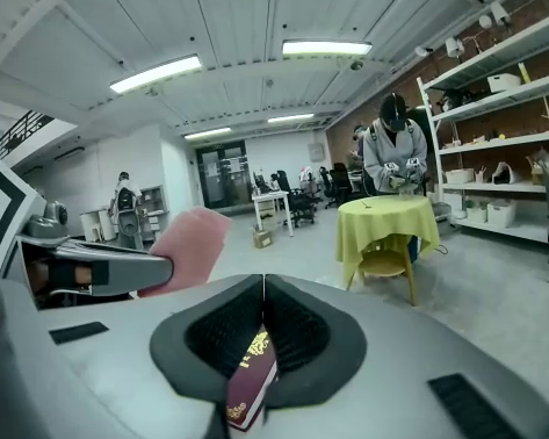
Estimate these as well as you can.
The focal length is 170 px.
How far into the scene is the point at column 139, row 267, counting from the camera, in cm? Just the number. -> 12.3
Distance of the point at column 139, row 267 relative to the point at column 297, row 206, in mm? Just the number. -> 3427
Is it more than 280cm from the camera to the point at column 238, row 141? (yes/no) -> Yes
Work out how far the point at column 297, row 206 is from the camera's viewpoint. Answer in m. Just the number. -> 3.489
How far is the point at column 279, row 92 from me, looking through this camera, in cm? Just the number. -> 318.9
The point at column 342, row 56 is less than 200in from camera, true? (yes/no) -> Yes
